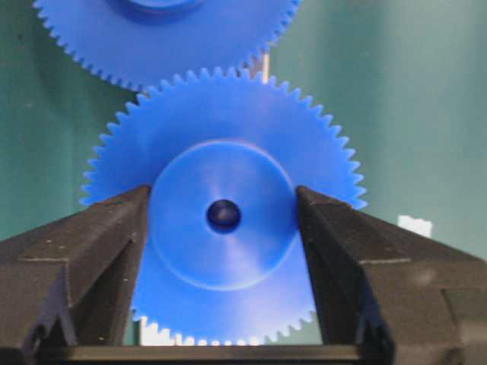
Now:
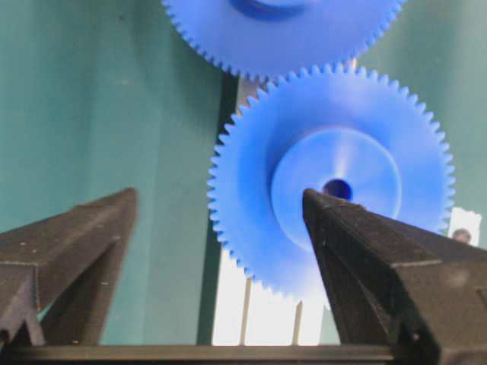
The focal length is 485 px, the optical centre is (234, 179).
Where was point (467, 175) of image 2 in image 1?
[411, 178]
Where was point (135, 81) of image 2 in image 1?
[40, 105]
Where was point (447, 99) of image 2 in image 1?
[382, 96]
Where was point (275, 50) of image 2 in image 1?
[166, 59]
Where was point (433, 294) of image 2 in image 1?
on the gripper
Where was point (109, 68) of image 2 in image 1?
[11, 92]
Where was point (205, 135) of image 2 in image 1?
hidden
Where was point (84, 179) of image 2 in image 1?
out of view
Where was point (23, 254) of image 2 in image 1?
on the gripper
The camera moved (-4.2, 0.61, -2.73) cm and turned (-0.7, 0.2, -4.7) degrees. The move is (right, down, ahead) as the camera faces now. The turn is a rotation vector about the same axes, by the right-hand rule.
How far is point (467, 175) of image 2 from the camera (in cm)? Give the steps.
Match in image 1: (411, 178)
Lens distortion: small
Without the rotation = (411, 178) rotated by (0.7, -0.2, 4.7) degrees = (409, 187)
Disparity in x = 409 − 467 = -58 px
Pixels from centre = 409 − 234 = 175 px
Depth = (focal length × move right − pixels from centre × move ahead) / disparity = (485 × (-4.2) − 175 × (-2.73)) / (-58) = (-2037 − (-477.75)) / (-58) = -1559.25 / (-58) = 26.9 cm
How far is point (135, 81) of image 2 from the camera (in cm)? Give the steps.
Match in image 1: (40, 105)
Lens distortion: small
Without the rotation = (40, 105) rotated by (0.7, -0.2, 4.7) degrees = (45, 83)
Disparity in x = 45 − 135 = -90 px
Pixels from centre = 45 − 234 = -189 px
Depth = (focal length × move right − pixels from centre × move ahead) / disparity = (485 × (-4.2) − (-189) × (-2.73)) / (-90) = (-2037 − 515.97) / (-90) = -2552.97 / (-90) = 28.4 cm
